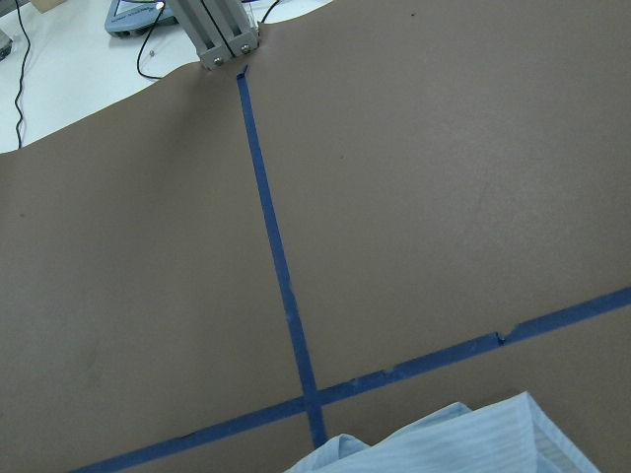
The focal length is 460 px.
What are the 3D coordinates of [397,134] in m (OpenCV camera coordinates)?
(0.068, -0.085, 0.384)

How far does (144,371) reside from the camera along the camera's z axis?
354mm

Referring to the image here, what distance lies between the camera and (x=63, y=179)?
0.51m

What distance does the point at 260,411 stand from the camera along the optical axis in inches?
12.14

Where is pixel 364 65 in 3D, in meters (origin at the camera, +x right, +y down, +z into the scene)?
(0.046, -0.163, 0.437)

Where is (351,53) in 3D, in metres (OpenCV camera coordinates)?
(0.034, -0.180, 0.451)

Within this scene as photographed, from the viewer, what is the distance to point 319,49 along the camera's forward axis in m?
0.47

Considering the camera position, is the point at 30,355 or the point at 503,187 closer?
the point at 503,187

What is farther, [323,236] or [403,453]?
[323,236]

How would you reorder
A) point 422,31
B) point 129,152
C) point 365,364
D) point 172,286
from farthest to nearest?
point 129,152
point 422,31
point 172,286
point 365,364

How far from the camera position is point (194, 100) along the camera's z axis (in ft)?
1.63

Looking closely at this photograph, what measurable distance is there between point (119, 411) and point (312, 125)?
0.29m

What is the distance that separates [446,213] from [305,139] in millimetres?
151

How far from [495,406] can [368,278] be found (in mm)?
115

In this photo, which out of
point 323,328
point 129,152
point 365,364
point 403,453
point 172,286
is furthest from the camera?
point 129,152

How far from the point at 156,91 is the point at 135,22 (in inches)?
13.77

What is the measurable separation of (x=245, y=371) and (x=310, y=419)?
0.198 feet

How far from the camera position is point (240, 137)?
1.460 feet

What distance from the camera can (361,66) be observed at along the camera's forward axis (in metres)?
0.44

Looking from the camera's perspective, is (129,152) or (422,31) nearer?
(422,31)

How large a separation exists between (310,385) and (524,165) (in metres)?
0.22

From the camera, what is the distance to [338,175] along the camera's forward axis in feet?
1.26

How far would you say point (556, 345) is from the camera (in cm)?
26.9
